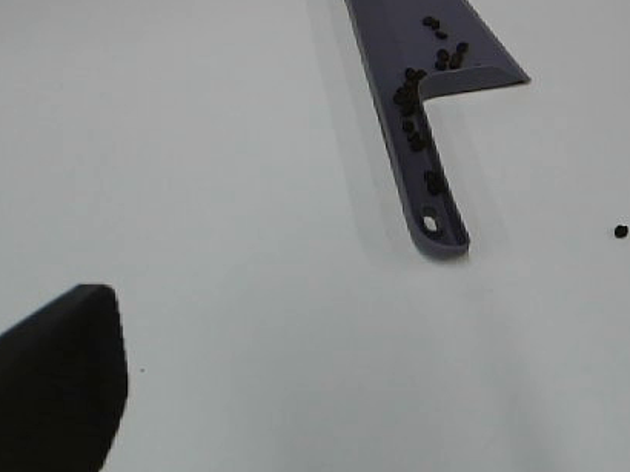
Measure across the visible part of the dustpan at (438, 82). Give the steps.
True size ≈ 10.6 cm
Opposite edges: (374, 101), (516, 61)
Apparent size = √((516 − 374)² + (101 − 61)²) = 148 px
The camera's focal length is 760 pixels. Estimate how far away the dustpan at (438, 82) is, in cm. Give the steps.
Distance from the camera = focal length × true size ÷ apparent size = 760 × 10.6 ÷ 148 = 54.4 cm
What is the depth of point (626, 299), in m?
0.42
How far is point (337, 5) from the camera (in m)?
0.57
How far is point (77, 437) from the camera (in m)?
0.10
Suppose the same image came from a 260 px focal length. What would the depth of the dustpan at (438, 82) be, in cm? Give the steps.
Distance from the camera = focal length × true size ÷ apparent size = 260 × 10.6 ÷ 148 = 18.6 cm
